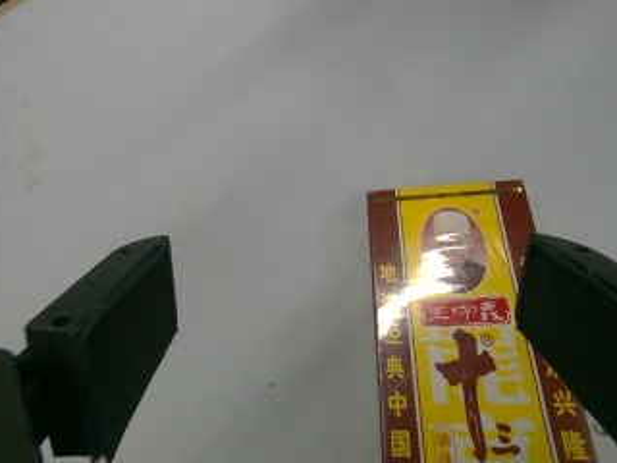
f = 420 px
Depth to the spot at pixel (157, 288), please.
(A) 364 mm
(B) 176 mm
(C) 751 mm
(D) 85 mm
(D)
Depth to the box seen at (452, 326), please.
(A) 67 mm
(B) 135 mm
(B)
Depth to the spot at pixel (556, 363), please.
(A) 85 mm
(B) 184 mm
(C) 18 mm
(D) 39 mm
(A)
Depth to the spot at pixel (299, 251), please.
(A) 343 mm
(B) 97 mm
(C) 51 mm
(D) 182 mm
(D)
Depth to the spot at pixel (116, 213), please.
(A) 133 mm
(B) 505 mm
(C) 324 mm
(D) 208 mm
(D)
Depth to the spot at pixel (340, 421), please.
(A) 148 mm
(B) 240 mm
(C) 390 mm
(A)
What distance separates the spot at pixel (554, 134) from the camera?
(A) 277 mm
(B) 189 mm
(B)
